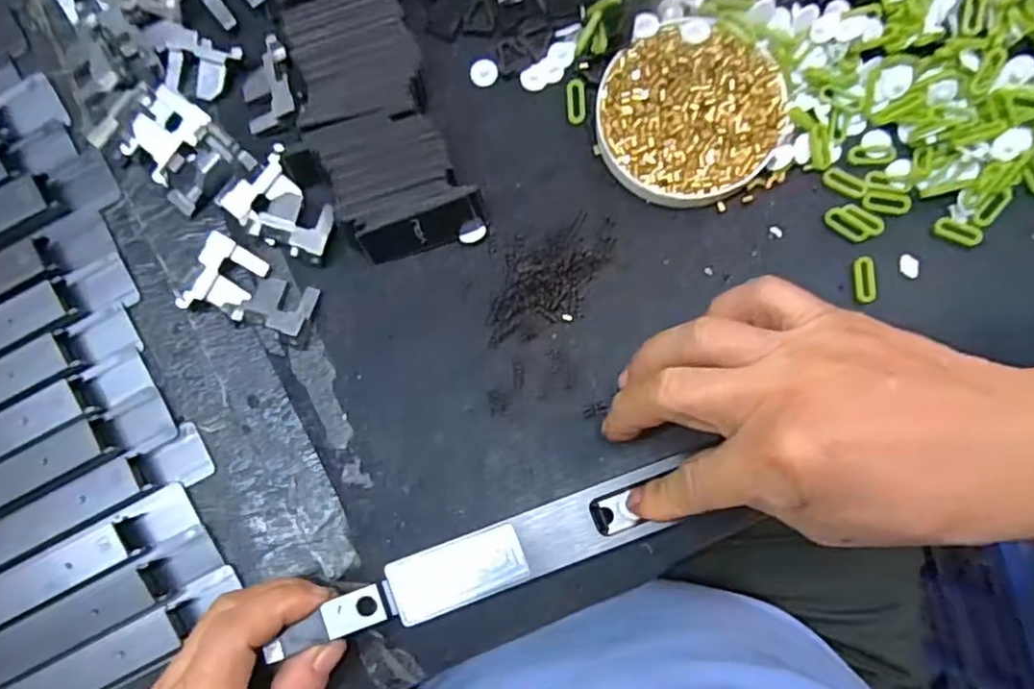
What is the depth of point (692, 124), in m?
0.28
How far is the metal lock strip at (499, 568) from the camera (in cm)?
26.0
